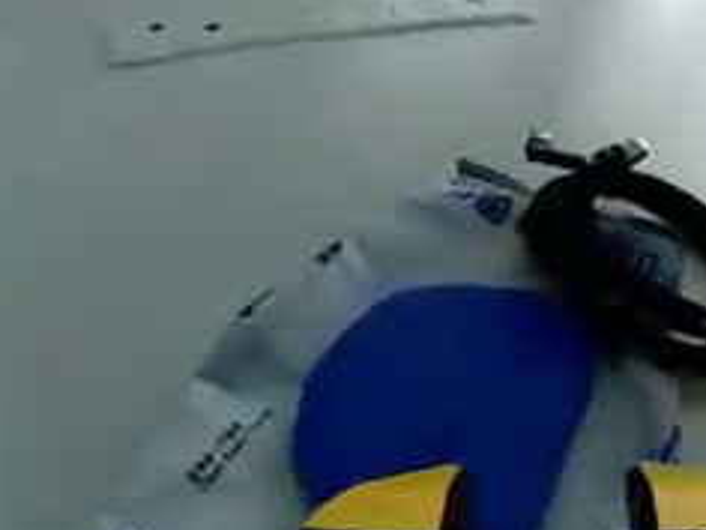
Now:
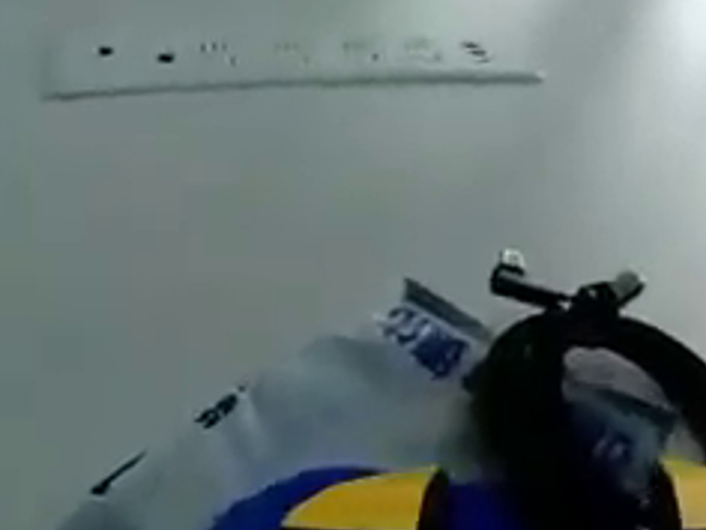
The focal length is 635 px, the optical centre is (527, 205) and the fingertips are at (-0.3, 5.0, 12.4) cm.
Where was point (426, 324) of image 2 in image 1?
[478, 187]
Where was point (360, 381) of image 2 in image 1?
[434, 229]
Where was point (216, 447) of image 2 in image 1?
[331, 281]
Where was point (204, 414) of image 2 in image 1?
[318, 256]
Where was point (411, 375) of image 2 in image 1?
[473, 224]
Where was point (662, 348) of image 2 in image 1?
[672, 198]
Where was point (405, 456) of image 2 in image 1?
[481, 276]
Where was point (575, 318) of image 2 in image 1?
[597, 174]
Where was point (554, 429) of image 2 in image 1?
[595, 246]
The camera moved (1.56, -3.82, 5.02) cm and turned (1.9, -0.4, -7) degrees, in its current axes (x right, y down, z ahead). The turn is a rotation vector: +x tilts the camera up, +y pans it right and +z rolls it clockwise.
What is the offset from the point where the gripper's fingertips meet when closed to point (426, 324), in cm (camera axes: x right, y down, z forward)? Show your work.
In image 1: (478, 187)
Lens distortion: small
With the camera's turn undone = (478, 187) rotated by (-1.9, 0.4, 7) degrees = (484, 202)
Shift in y = 202 - 324 = -122 px
Pixels from centre = 202 - 205 = -3 px
Depth = (focal length · move down - pixels from centre · move ahead) / shift = (635 · (-3.82) - (-3) · 5.02) / (-122) = (-2425.7 - (-15.06)) / (-122) = -2410.64 / (-122) = 19.8 cm
Right of the camera = (x - centre x) · depth / focal length = (426 - 527) · 19.8 / 635 = -3.1 cm
Down from the camera = (y - centre y) · depth / focal length = (324 - 205) · 19.8 / 635 = 3.7 cm
Offset = (right, down, depth) - fingertips = (-3.1, 3.7, 19.8) - (-0.3, 5.0, 12.4) = (-2.8, -1.3, 7.4) cm
Is that point where the fingertips would close? no
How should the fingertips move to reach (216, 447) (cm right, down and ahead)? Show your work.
In image 1: (331, 281)
Lens distortion: too large to triangulate
Depth ≈ 13.5 cm
Right of the camera ≈ -7.7 cm
Down from the camera ≈ 6.0 cm
Offset = (right, down, depth) - fingertips = (-7.7, 6.0, 13.5) - (-0.3, 5.0, 12.4) = (-7.4, 1.0, 1.1) cm
Is that point where the fingertips would close? no
